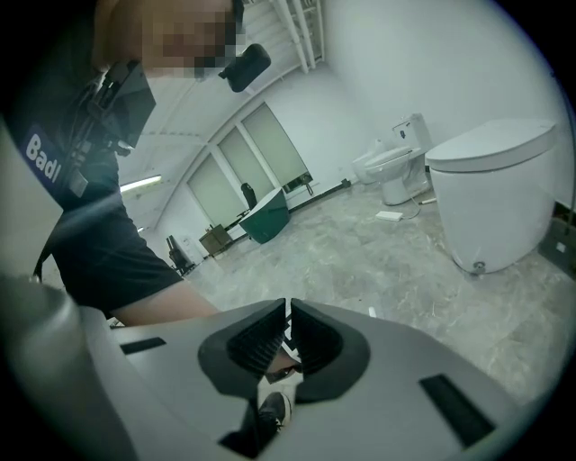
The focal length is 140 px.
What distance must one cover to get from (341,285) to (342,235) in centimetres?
55.5

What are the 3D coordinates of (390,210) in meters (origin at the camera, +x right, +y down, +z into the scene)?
(0.908, -0.200, 1.026)

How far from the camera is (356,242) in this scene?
3.080ft

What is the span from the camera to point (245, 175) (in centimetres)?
318.9

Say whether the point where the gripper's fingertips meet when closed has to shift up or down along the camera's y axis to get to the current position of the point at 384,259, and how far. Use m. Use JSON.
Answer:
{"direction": "down", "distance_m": 0.098}

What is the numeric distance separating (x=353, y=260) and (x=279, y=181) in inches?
108.24

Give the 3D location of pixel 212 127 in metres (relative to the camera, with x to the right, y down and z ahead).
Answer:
(-1.807, -2.553, 2.548)

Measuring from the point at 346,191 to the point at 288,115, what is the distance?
2.008 m

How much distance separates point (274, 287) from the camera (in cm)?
100.8

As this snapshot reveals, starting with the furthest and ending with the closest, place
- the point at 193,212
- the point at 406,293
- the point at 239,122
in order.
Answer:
the point at 193,212
the point at 239,122
the point at 406,293

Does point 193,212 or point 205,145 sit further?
point 193,212

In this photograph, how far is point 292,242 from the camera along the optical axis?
1622mm

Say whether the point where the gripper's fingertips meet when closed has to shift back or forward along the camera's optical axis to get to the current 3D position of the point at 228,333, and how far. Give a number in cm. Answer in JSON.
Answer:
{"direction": "back", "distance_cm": 5.2}

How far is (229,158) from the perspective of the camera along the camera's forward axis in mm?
3094

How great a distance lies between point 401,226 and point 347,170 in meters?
2.194

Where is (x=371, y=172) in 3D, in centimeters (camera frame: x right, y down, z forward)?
(71.9, -52.0, 100.2)

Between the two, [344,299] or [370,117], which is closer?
[344,299]

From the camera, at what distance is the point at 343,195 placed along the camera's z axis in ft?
7.229

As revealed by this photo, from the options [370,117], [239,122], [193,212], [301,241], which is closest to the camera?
[301,241]

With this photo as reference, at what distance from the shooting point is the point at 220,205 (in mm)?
3693

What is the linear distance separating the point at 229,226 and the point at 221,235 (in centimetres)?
36.8

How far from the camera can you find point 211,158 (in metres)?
3.120

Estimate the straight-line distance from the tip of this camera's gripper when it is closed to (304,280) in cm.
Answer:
85.6

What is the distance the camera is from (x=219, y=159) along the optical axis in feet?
10.022

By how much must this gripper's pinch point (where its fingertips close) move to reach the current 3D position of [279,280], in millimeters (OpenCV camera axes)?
(-59, 334, 959)

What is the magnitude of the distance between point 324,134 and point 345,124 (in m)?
0.460

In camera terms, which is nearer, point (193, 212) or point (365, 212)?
point (365, 212)
